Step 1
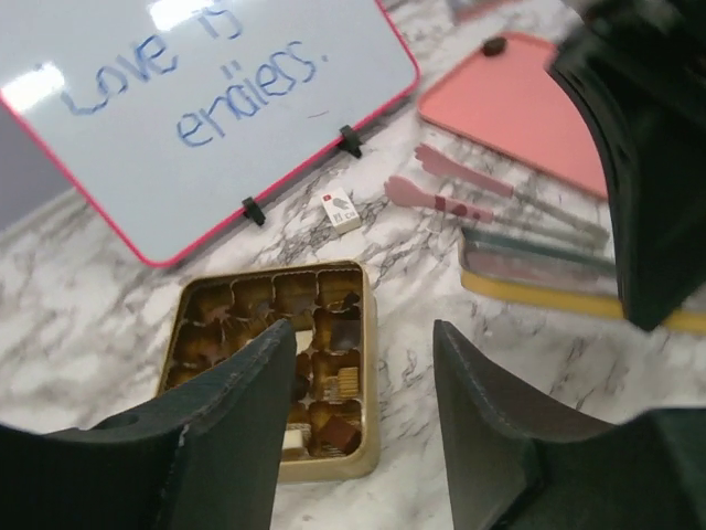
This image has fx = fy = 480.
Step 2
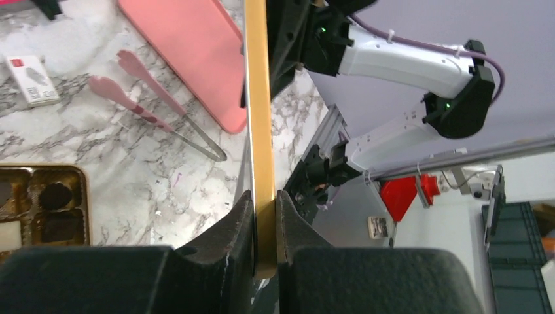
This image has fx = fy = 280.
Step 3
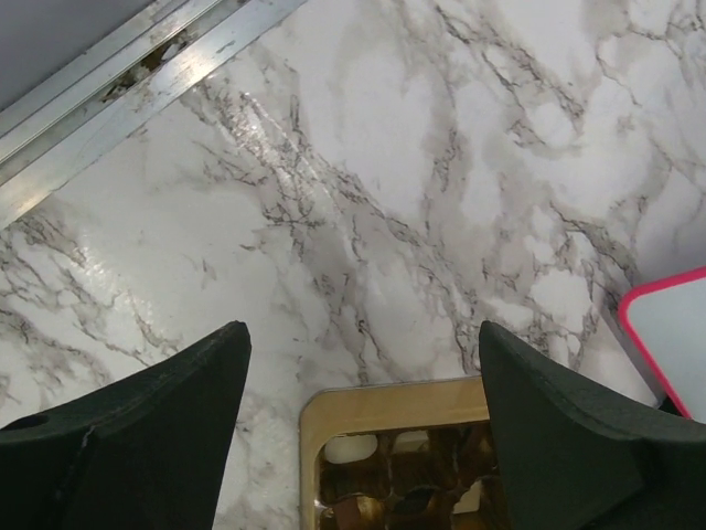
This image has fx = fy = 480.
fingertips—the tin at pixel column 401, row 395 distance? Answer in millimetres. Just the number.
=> 172
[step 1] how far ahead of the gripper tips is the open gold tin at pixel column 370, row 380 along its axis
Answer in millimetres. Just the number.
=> 100
